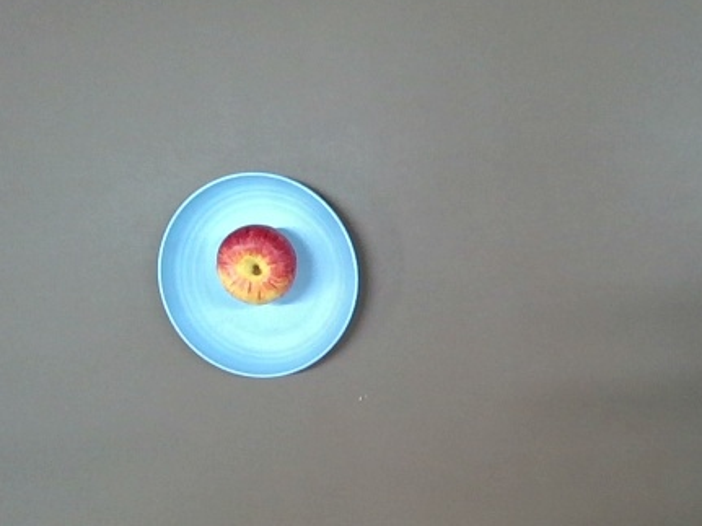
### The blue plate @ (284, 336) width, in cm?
around 19.8 centimeters

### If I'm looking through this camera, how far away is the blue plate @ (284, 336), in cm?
around 63.9 centimeters

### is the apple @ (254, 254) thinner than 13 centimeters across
yes

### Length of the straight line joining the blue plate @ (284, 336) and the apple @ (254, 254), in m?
around 0.103 meters

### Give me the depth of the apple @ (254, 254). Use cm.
around 56.5 centimeters

